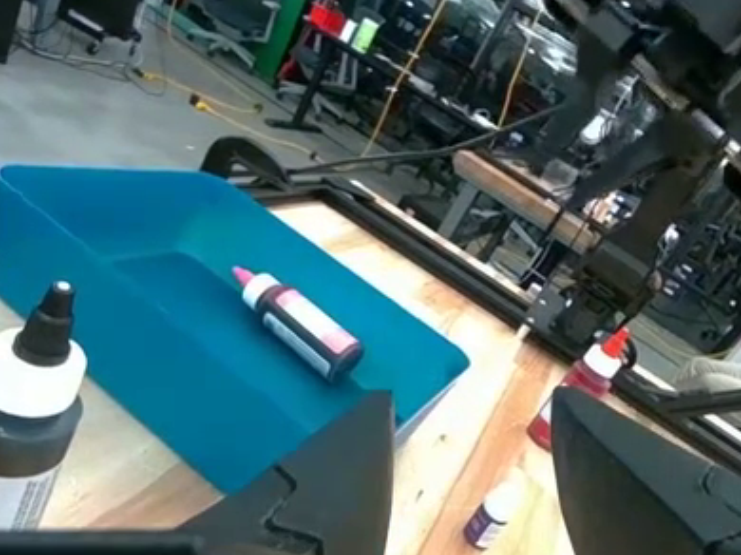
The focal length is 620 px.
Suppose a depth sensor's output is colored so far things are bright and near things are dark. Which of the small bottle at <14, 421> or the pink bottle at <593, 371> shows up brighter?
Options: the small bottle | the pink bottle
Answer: the pink bottle
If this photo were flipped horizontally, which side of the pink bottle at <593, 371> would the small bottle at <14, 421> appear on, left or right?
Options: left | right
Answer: right
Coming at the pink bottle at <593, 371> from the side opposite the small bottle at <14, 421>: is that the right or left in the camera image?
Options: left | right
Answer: right
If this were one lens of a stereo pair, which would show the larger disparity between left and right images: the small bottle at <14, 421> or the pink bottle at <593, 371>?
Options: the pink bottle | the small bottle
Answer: the small bottle
